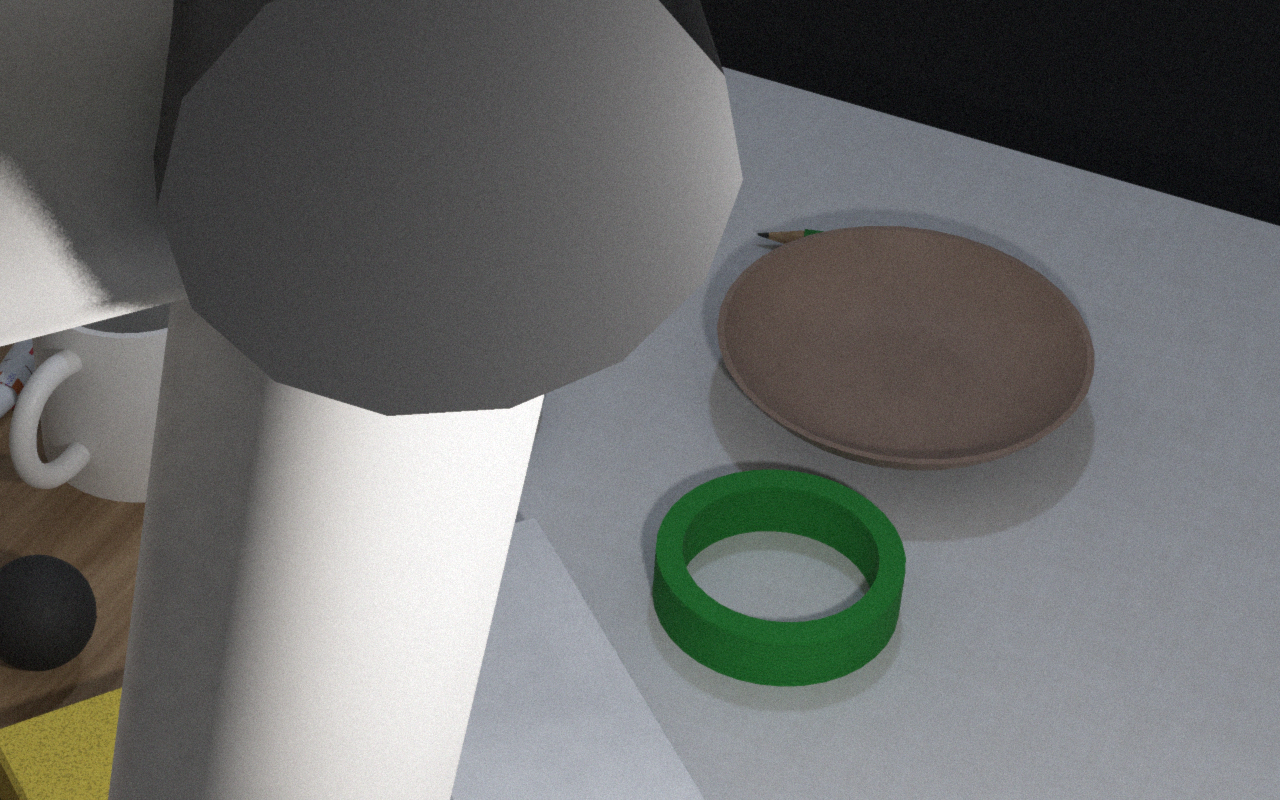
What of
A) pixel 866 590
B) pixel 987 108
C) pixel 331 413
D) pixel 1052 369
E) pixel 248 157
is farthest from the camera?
pixel 987 108

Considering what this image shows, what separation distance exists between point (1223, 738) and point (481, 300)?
0.60 m

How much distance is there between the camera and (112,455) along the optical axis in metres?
1.14

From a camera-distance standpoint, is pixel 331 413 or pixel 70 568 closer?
pixel 331 413

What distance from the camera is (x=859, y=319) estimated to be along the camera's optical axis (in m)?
1.26

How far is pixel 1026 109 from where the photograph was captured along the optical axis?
1.55 meters

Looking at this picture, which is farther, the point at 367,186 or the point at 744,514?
the point at 744,514

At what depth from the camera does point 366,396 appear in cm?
57.1

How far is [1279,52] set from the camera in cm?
146.9

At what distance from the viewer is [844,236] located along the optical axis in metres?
1.27

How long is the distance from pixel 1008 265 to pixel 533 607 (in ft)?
0.97

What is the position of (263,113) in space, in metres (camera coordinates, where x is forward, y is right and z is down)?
(0.524, -0.068, -0.052)

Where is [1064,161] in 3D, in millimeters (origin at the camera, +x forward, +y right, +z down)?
(1561, 228, -128)

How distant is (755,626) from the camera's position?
108.7 cm

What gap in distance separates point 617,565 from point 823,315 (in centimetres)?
17.8

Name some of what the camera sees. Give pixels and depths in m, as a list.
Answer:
- ball (44, 612): 1.052 m

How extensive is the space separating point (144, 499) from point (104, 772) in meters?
0.18

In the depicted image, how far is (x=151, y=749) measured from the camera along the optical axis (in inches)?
26.82
